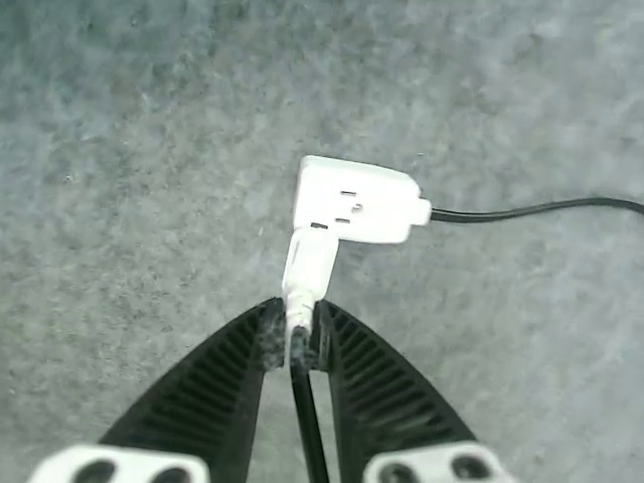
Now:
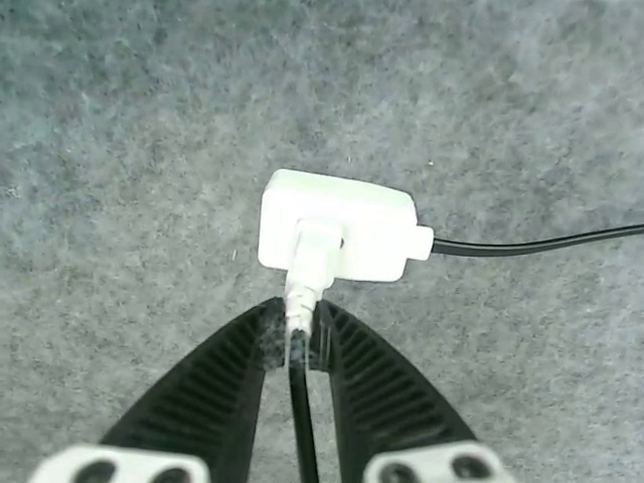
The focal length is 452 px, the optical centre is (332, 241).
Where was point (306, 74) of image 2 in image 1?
[328, 83]
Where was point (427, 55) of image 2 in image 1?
[419, 71]
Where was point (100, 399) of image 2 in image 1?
[128, 368]
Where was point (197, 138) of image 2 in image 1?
[237, 133]
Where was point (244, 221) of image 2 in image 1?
[271, 202]
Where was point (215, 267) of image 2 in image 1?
[245, 242]
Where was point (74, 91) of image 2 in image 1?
[137, 92]
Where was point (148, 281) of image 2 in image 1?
[184, 255]
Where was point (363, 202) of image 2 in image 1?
[375, 182]
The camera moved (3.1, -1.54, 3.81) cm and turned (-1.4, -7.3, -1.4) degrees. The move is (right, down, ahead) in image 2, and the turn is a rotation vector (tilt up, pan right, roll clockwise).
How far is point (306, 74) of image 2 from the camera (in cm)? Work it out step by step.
Match in image 1: (328, 83)
Lens distortion: small
Corrected for the turn = (328, 83) rotated by (1.4, 7.3, 1.4) degrees = (390, 70)
Shift in x = 390 - 306 = 84 px
Pixels from centre = 390 - 332 = 58 px
Depth = (focal length * move right - pixels from centre * move ahead) / shift = (452 * 3.1 - 58 * 3.81) / 84 = (1401.2 - 220.98) / 84 = 1180.22 / 84 = 14.1 cm
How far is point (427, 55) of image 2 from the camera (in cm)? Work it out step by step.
Match in image 1: (419, 71)
Lens distortion: small
Corrected for the turn = (419, 71) rotated by (1.4, 7.3, 1.4) degrees = (486, 55)
Shift in x = 486 - 427 = 59 px
Pixels from centre = 486 - 332 = 154 px
Depth = (focal length * move right - pixels from centre * move ahead) / shift = (452 * 3.1 - 154 * 3.81) / 59 = (1401.2 - 586.74) / 59 = 814.46 / 59 = 13.8 cm
